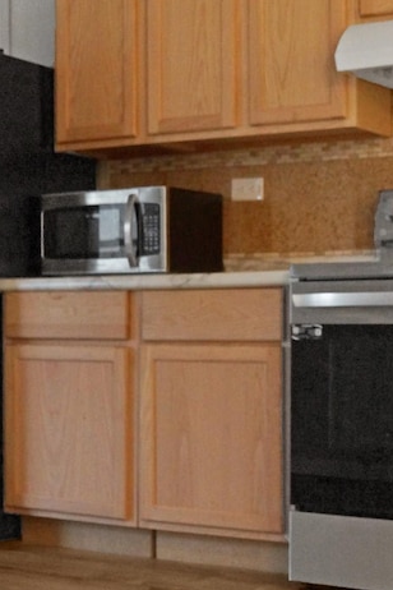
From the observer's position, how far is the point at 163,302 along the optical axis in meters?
3.86

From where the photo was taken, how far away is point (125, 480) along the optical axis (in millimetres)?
3915

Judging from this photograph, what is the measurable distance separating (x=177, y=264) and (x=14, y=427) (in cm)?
77

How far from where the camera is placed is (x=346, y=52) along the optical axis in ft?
12.1

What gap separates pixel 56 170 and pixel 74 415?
98 cm

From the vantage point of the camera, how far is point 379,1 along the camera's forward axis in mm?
3736

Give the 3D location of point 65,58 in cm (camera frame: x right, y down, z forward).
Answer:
(-46, -83, 443)

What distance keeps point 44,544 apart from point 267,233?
1300 millimetres

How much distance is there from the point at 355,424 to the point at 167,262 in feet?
3.24

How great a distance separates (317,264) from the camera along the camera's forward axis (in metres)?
3.42

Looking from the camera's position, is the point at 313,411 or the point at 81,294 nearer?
the point at 313,411

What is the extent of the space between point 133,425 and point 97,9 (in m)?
1.47

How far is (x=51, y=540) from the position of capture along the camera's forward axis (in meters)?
4.24

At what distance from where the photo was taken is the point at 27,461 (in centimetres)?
416

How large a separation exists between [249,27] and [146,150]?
0.66m

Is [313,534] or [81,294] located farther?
[81,294]

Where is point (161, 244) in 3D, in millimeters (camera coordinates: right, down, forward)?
(-112, -161, 4052)

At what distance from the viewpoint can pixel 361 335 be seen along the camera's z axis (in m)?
3.33

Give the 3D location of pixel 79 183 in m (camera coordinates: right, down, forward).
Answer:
(-0.43, -0.41, 4.70)

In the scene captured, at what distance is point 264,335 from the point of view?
364 centimetres

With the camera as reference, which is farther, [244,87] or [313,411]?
[244,87]
